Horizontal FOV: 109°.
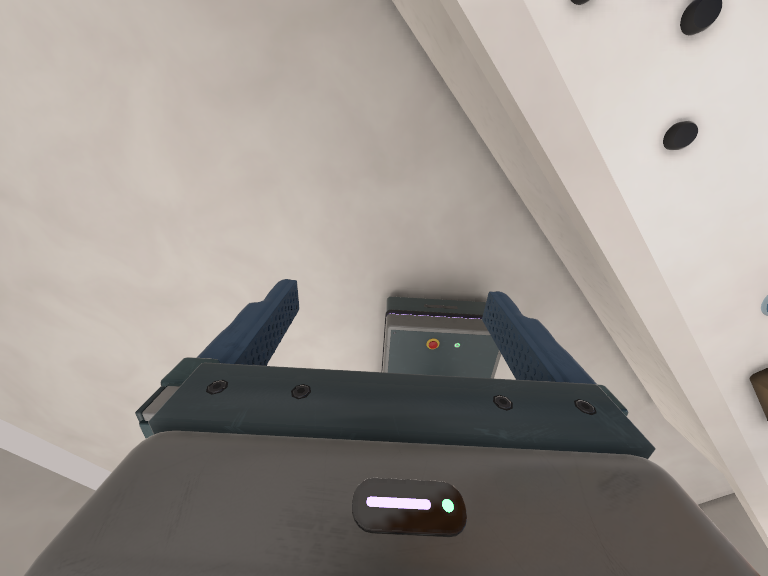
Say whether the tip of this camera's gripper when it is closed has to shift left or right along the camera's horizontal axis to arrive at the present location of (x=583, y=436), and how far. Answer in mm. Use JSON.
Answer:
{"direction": "right", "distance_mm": 40}

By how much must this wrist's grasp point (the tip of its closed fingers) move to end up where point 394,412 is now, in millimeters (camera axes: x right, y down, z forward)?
(-2, 22, -99)

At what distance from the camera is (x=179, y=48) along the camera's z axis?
0.86 meters

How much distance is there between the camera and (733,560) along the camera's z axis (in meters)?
0.04

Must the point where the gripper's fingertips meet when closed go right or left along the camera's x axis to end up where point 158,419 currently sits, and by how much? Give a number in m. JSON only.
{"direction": "left", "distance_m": 0.053}

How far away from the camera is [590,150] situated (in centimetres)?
27.0

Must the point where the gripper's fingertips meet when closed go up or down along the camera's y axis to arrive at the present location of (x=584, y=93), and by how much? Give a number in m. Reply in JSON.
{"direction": "up", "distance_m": 0.184}

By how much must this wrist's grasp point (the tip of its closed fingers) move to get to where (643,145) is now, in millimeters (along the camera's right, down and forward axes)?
(248, -146, 103)

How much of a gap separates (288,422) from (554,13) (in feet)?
1.14

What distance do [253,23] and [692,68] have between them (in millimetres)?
1074

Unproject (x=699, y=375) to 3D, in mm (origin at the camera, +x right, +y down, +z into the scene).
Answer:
(448, 124, 389)

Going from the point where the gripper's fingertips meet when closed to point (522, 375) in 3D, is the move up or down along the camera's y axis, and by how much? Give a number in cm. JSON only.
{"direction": "down", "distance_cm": 3.0}

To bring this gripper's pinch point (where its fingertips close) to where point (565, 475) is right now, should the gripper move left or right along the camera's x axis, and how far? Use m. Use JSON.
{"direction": "right", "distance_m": 0.030}

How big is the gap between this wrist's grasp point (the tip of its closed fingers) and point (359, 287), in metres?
1.05

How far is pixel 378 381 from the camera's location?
2.86 inches

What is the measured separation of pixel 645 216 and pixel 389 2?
950mm

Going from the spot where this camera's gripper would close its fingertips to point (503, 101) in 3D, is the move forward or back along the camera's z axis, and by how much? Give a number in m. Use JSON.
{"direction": "forward", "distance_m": 0.109}

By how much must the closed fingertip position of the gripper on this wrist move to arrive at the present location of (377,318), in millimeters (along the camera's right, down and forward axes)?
(-35, 134, 1110)

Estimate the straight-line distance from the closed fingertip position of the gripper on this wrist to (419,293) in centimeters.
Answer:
106.0

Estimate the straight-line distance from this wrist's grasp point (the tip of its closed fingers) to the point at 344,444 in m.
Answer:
0.11
